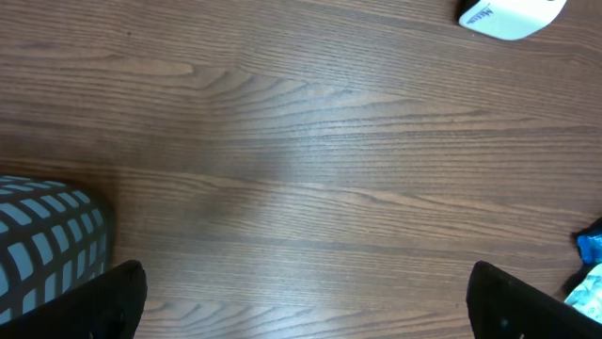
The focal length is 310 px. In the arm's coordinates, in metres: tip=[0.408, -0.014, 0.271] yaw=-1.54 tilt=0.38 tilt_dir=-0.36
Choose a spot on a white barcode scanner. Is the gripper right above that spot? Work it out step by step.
White barcode scanner: at (506, 19)
Spot straight below the gripper: (266, 174)
Gap right in the picture ≈ 0.266 m
Gap up in the picture ≈ 0.180 m
Picture right, in the arm's axes = (cos(yaw), sin(yaw)) = (cos(-1.54), sin(-1.54)) = (0.031, -1.000)
Picture up, in the arm's axes = (-sin(yaw), cos(yaw)) = (1.000, 0.031)
Move = gap right * picture right + gap up * picture up = 0.266 * (0.031, -1.000) + 0.180 * (1.000, 0.031) = (0.188, -0.260) m
Goal = tip + move = (0.408, -0.014) + (0.188, -0.260) = (0.596, -0.274) m
Distance to move = sqrt(0.188^2 + (-0.260)^2) = 0.321 m
Lined up (within 0.02 m)? 0.321 >= 0.02, so no
